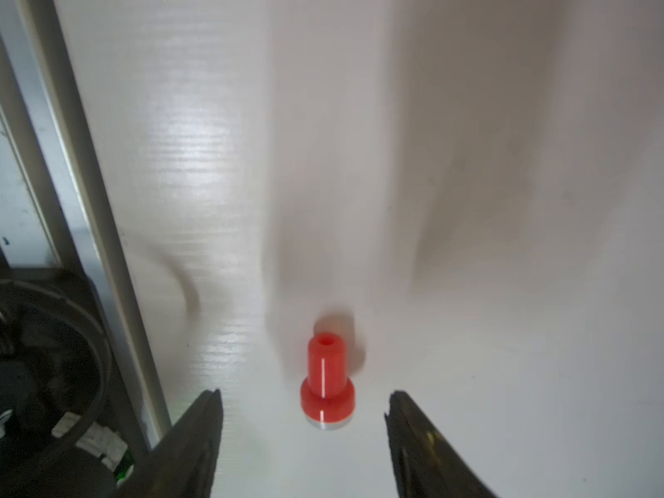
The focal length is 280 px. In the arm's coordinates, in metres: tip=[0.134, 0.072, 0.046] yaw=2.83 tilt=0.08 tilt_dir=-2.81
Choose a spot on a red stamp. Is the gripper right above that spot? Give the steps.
Red stamp: at (325, 371)
Spot straight below the gripper: (299, 325)
Error right in the image ≈ 0.010 m
Error up in the image ≈ -0.011 m
Image right, in the arm's axes = (cos(yaw), sin(yaw)) = (cos(2.83), sin(2.83)) = (-0.952, 0.307)
Image up, in the arm's axes = (-sin(yaw), cos(yaw)) = (-0.307, -0.952)
Move = error right × image right + error up × image up = 0.010 × (-0.952, 0.307) + (-0.011) × (-0.307, -0.952) = (-0.006, 0.014) m
New position = tip + move = (0.134, 0.072) + (-0.006, 0.014) = (0.128, 0.086) m
Distance to move = √((-0.006)² + 0.014²) = 0.015 m
Lined up (within 0.02 m)? 0.015 < 0.02, so yes
